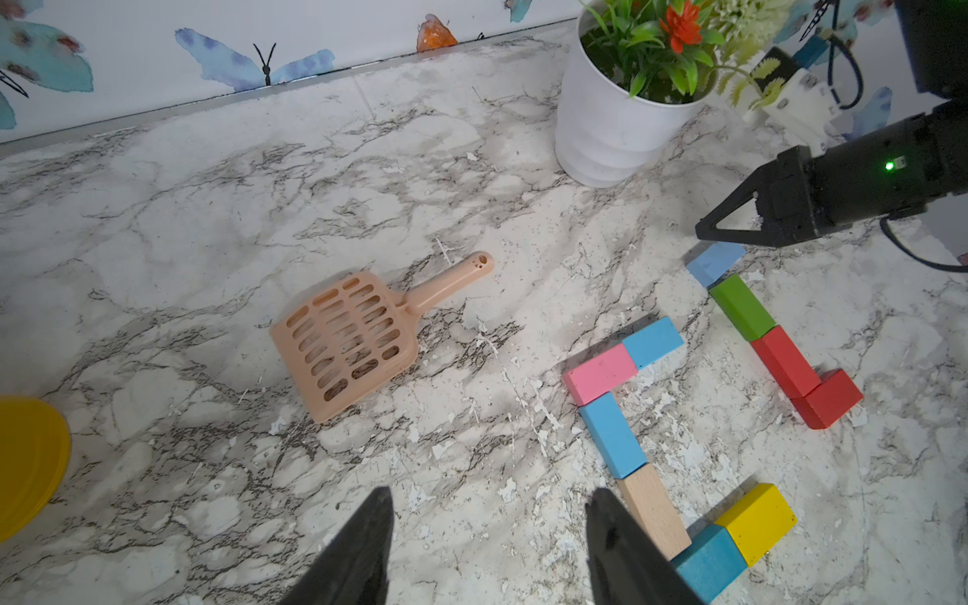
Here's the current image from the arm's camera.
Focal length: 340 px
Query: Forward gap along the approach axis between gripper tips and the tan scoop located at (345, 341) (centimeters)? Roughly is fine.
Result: 16cm
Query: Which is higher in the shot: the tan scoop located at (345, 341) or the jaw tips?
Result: The tan scoop located at (345, 341)
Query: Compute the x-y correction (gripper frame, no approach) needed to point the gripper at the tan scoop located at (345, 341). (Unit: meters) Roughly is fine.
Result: Left: 0.11m, then down: 0.05m
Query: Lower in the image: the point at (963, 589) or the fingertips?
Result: The point at (963, 589)
